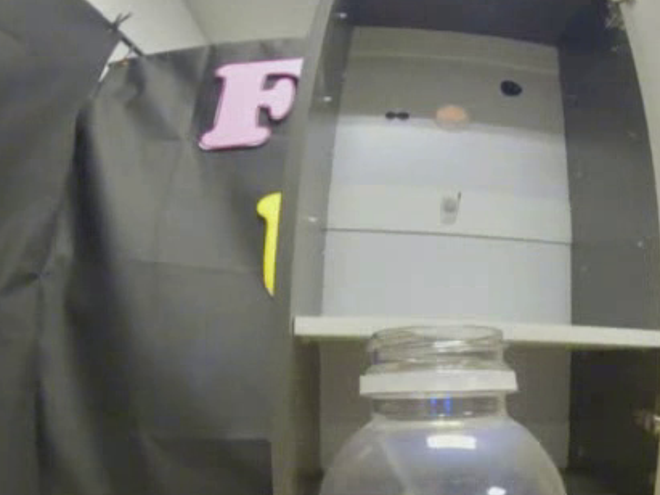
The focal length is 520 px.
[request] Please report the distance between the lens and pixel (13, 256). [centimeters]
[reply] Approx. 99.5 cm
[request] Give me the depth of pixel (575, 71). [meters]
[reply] Approx. 0.743 m
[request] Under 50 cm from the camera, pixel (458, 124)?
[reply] No
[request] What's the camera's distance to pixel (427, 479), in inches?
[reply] Approx. 3.9 in
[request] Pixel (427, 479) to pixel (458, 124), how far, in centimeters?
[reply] Approx. 77.6 cm
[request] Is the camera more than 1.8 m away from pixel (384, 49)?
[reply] No
